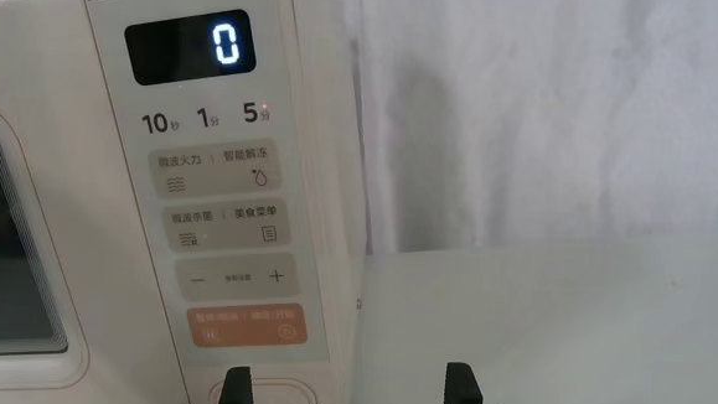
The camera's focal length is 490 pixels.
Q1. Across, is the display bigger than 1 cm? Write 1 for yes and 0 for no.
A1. 1

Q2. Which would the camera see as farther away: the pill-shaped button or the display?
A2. The pill-shaped button.

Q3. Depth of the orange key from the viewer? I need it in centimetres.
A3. 23.7 cm.

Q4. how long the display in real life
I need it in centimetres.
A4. 5.1 cm.

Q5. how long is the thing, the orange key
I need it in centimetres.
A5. 5.8 cm.

